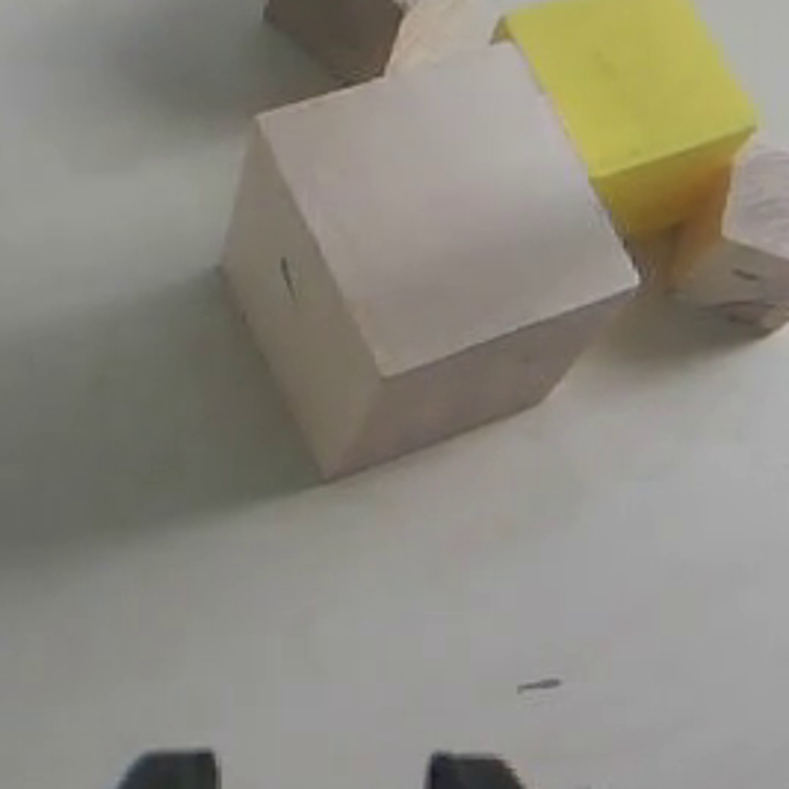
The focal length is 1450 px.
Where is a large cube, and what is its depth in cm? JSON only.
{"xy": [424, 258], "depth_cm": 37.3}
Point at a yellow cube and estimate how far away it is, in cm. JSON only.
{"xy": [645, 96], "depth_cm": 42.8}
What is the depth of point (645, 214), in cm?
46.0
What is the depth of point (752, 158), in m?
0.45
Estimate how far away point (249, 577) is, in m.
0.42
